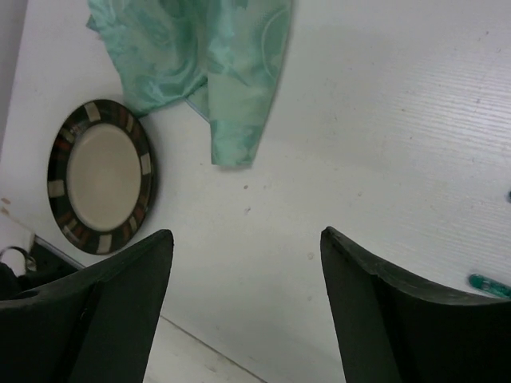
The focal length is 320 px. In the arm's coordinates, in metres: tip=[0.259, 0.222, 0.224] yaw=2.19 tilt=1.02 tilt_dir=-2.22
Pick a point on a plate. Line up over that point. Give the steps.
Plate: at (101, 175)
Going straight down, the gripper lands at: (336, 224)
Gap right in the image ~ -0.343 m
Gap up in the image ~ 0.073 m
Image right, in the arm's axes = (cos(yaw), sin(yaw)) = (cos(2.19), sin(2.19)) = (-0.580, 0.814)
Image up, in the arm's axes = (-sin(yaw), cos(yaw)) = (-0.814, -0.580)
Move = gap right * image right + gap up * image up = -0.343 * (-0.580, 0.814) + 0.073 * (-0.814, -0.580) = (0.140, -0.322) m
Target = tip + move = (0.259, 0.222) + (0.140, -0.322) = (0.399, -0.100) m
Length of the move = sqrt(0.140**2 + (-0.322)**2) = 0.351 m
Already lined up (within 0.02 m)? 0.351 >= 0.02, so no
